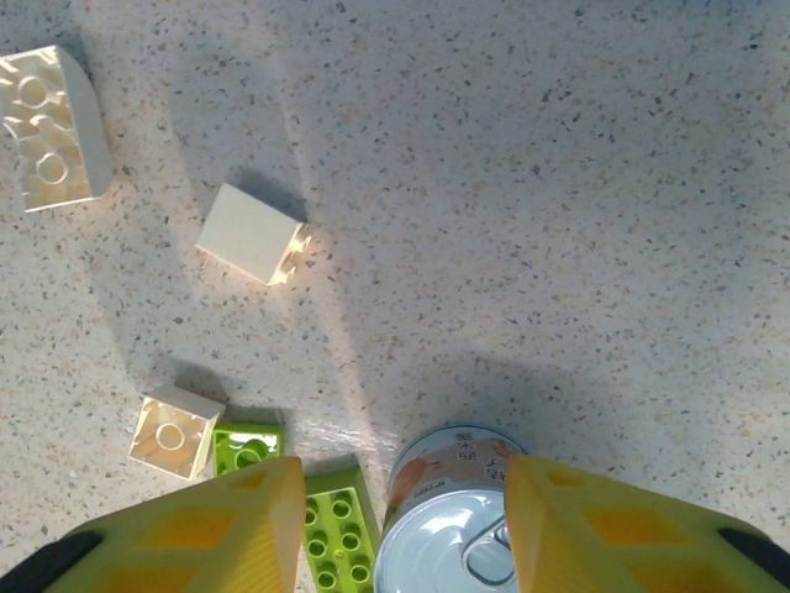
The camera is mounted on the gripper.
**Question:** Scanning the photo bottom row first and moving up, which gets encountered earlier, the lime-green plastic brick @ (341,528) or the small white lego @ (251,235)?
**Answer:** The lime-green plastic brick.

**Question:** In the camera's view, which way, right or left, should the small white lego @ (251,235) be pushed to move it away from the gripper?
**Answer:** Left.

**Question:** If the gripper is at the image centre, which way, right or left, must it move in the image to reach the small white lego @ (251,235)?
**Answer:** Left.

